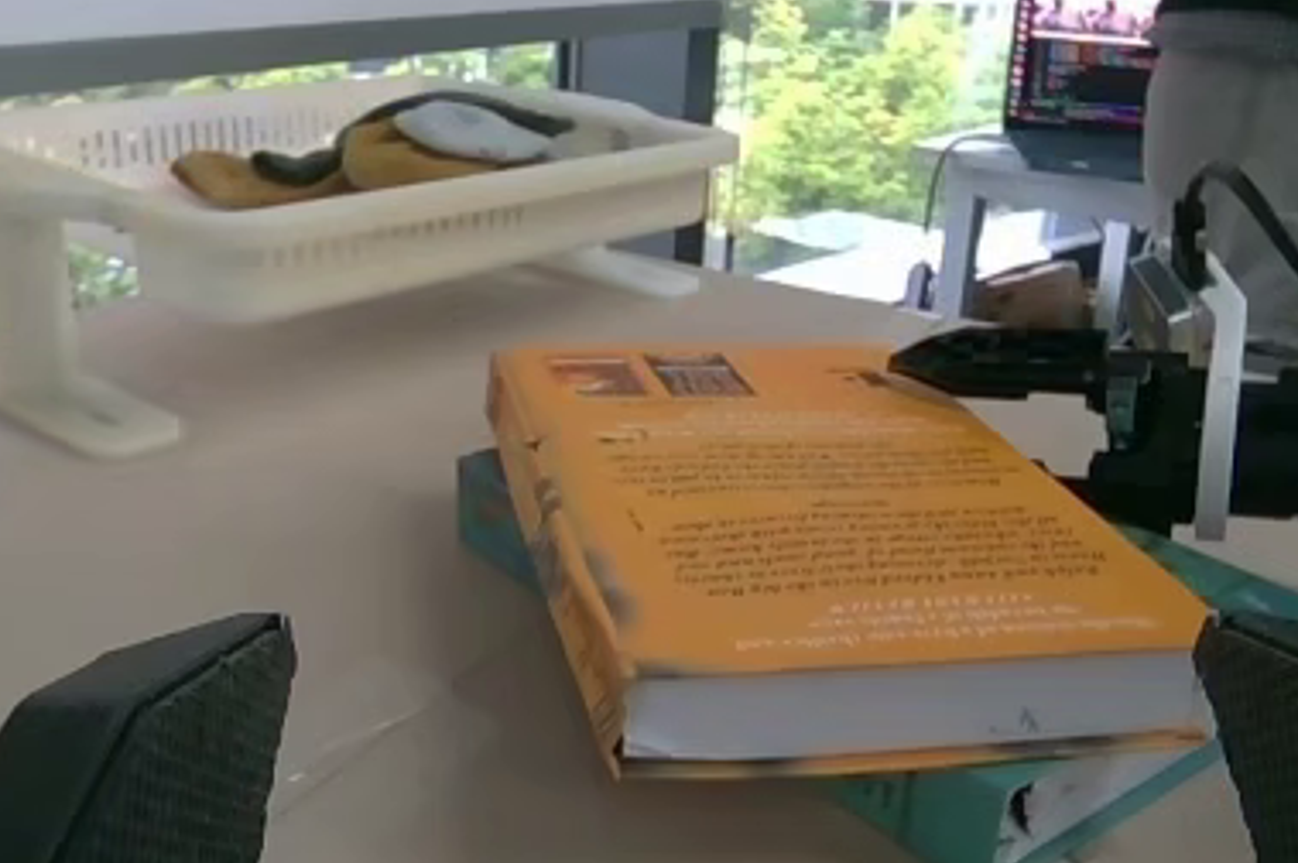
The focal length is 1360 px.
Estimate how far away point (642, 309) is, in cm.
73.2
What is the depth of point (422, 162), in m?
0.65
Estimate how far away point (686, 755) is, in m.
0.31
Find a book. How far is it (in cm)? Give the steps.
Position in the image: (803, 573)
Edges: (534, 563), (1143, 555)
Apparent size = √((1143 - 534)² + (563 - 555)²) = 609 px
Actual size ≈ 16.5 cm
Distance = focal length · actual size / apparent size = 1360 · 16.5 / 609 = 36.8 cm
